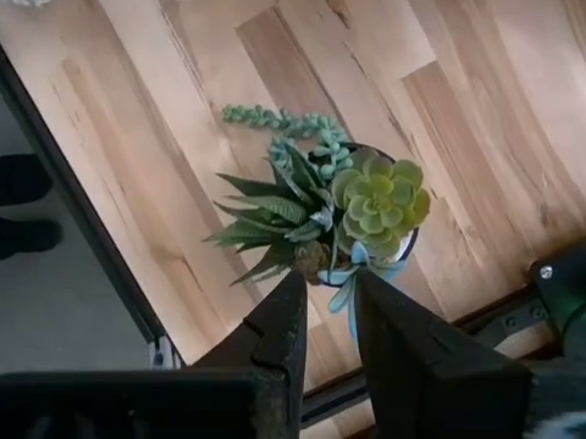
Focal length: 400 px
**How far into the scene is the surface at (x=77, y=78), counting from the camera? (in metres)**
0.336 m

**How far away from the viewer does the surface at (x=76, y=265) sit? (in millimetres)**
1194 mm

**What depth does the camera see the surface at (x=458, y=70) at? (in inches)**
12.4 in

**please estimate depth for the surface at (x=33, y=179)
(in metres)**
1.083 m

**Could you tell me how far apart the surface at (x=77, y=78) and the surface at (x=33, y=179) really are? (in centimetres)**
91.5 cm

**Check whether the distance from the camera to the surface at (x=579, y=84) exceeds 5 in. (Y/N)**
Y

